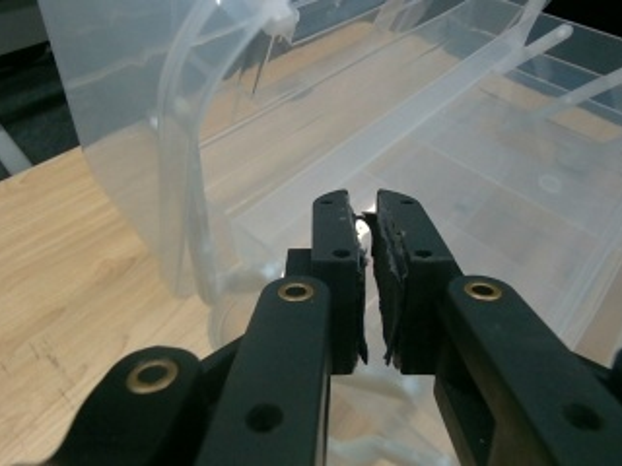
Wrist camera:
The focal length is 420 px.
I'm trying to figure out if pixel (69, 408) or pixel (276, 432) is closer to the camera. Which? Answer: pixel (276, 432)
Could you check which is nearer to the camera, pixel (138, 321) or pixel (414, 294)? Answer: pixel (414, 294)
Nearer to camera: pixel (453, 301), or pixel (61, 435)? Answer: pixel (453, 301)
